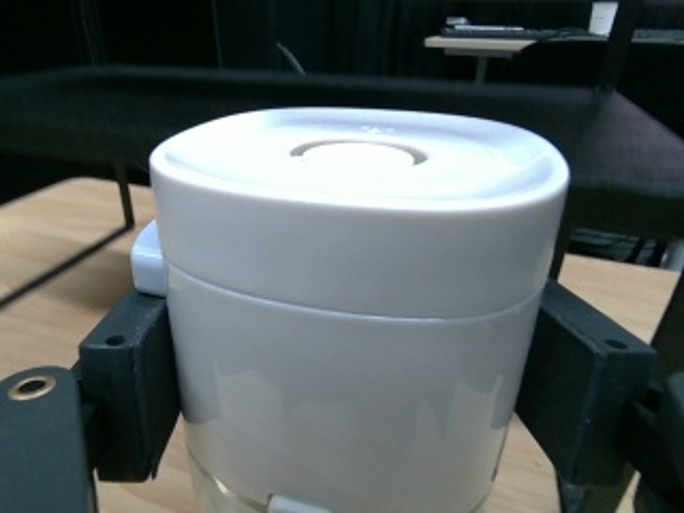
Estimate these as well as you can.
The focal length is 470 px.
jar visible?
yes
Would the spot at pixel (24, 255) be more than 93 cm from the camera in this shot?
no
